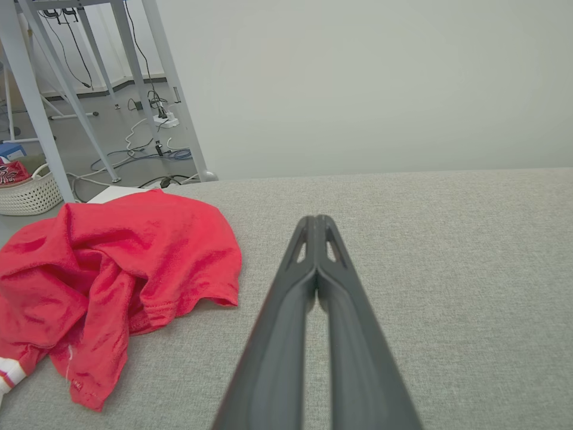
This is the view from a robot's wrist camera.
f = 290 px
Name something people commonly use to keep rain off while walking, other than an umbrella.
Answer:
A raincoat
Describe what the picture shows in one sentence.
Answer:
A dark gripper points over a grey fabric-like surface with a crumpled red cloth on the left, a pale panel behind it, and cables and a woven basket in the background.
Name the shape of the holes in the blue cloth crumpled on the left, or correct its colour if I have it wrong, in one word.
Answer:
Red
What depth does the camera see the garment at pixel (114,269) at?
Answer:
about 272 millimeters
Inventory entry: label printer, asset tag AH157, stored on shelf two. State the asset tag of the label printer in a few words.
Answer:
Asset tag AH157
